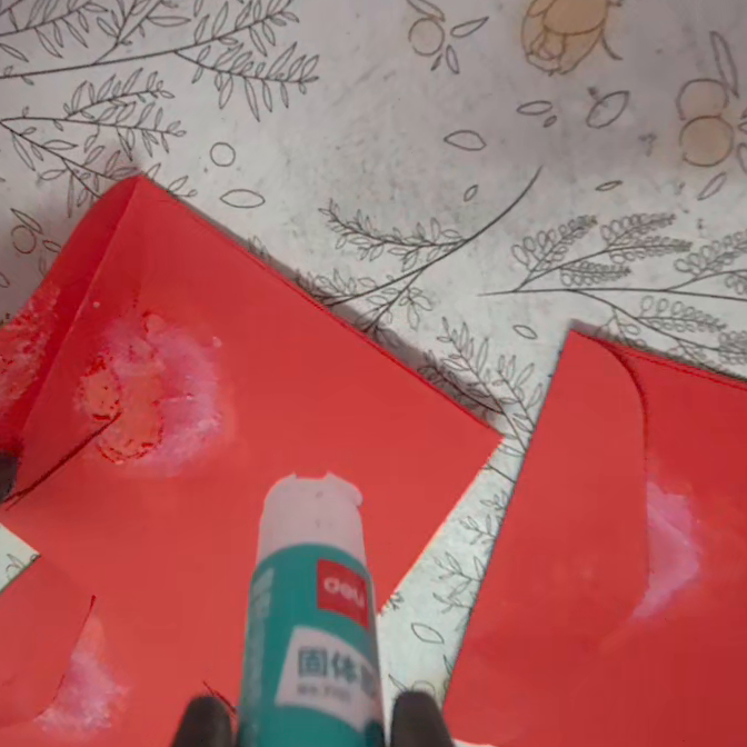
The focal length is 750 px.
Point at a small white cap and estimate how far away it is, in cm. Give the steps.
Pixel: (315, 510)
Edges: (263, 515), (361, 520)
Apparent size = sqrt((361 - 263)^2 + (520 - 515)^2) = 98 px
Real size: about 1.3 cm
Distance from the camera = focal length * real size / apparent size = 750 * 1.3 / 98 = 9.9 cm
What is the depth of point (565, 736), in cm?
19.9
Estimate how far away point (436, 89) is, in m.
0.169
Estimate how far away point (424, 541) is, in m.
0.196
